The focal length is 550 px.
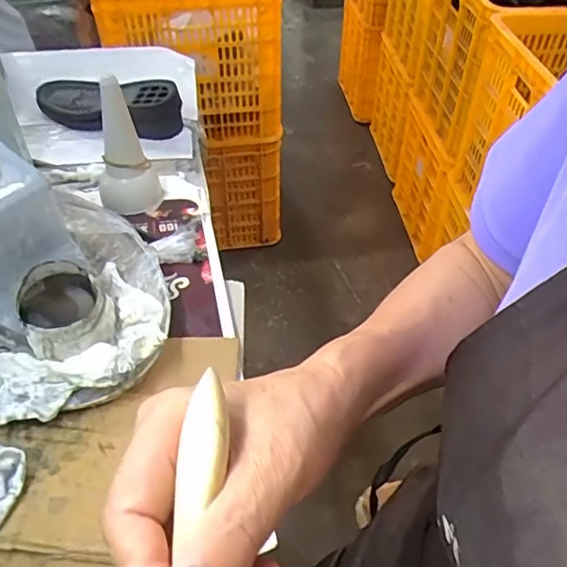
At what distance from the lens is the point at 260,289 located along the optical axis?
5.371 feet

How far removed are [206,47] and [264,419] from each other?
1154 millimetres

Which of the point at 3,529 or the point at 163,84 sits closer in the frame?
the point at 3,529

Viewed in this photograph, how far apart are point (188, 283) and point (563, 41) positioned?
101.5 centimetres

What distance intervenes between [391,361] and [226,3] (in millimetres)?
1118

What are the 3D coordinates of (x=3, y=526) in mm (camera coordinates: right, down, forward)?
(-183, 159, 360)

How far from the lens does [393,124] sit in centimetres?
187.9

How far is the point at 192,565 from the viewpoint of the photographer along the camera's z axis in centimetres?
16.6

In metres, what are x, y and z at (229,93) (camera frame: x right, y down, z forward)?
(-0.132, -0.463, 1.342)

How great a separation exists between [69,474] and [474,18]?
1.230m

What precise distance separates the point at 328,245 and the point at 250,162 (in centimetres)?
41.1

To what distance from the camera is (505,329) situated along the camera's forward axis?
0.241 m

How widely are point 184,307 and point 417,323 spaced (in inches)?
10.78

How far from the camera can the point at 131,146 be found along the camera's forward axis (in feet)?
2.237

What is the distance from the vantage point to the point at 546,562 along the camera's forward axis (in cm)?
17.3

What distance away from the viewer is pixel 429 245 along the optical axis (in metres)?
1.546

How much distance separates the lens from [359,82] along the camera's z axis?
7.155 ft

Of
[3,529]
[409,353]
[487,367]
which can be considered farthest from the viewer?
[3,529]

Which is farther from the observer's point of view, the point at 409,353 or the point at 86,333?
the point at 86,333

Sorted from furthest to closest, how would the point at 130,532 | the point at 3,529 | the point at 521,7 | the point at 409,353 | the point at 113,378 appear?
the point at 521,7 → the point at 113,378 → the point at 3,529 → the point at 409,353 → the point at 130,532

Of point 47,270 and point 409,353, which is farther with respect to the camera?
point 47,270

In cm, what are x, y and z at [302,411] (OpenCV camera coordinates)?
(0.7, 4.9, 21.0)

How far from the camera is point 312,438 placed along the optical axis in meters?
0.204
